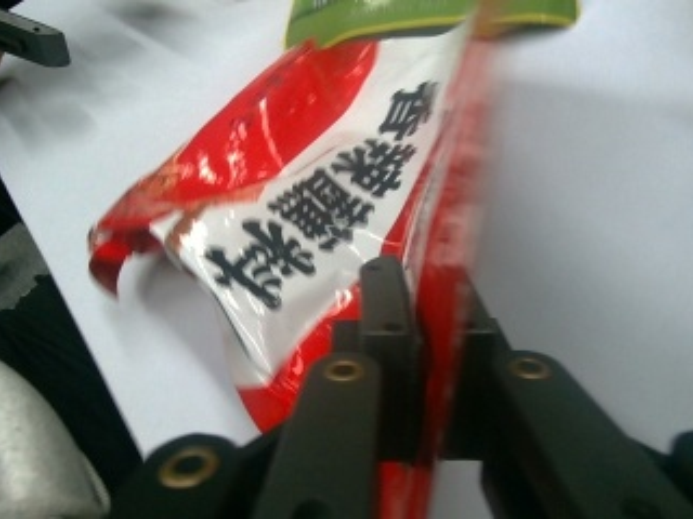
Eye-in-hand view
### Which has more distance from the camera: the surface at [637, 437] or the surface at [306, 483]?
The surface at [637, 437]

### What's the camera's distance to the surface at [557, 383]? A rough figure will do.
About 65 millimetres

### From the camera's point of view, how much farther is the surface at [202, 351] than the surface at [579, 305]? A rough figure will do.
About 34 millimetres

### Distance from camera to the surface at [336, 256]: does it exceed 70 millimetres?
Yes

### What distance separates the surface at [302, 329] from the camera? A rough figure will do.
About 127 millimetres

